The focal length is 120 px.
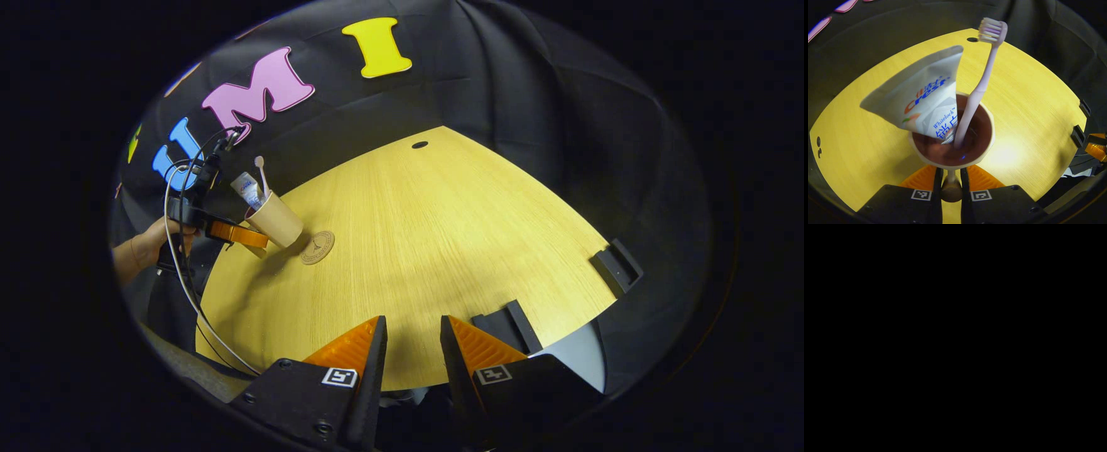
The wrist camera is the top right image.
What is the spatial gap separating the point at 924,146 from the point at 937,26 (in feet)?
1.614

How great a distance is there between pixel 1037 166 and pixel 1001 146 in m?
0.124

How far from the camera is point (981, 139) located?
11.8cm

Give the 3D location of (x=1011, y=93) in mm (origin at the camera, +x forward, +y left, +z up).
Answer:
(295, -151, 58)

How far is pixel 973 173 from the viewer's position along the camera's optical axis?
107 mm

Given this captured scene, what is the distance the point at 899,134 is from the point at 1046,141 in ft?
1.227

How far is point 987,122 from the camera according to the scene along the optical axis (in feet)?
0.361

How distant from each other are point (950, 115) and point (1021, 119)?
0.795ft

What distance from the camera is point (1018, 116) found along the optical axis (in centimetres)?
26.4

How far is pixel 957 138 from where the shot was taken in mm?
115

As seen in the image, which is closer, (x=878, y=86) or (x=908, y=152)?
(x=908, y=152)

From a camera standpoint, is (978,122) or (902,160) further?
(902,160)

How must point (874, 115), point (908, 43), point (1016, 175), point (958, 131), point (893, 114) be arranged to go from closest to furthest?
point (893, 114) → point (958, 131) → point (1016, 175) → point (874, 115) → point (908, 43)

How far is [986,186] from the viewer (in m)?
0.079

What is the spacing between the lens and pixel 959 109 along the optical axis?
0.390 feet

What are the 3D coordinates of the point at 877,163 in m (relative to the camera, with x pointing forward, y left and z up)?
(0.204, 0.191, -0.144)

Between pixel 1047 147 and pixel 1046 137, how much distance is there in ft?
0.103

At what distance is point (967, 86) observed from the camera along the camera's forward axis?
0.301 meters

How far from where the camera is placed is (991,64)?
0.098m

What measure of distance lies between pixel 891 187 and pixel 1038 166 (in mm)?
303

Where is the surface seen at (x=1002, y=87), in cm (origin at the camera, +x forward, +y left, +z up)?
(30.3, -12.8, 7.7)

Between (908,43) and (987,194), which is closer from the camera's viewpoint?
(987,194)

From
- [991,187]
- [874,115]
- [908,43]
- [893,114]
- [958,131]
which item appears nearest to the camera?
[893,114]
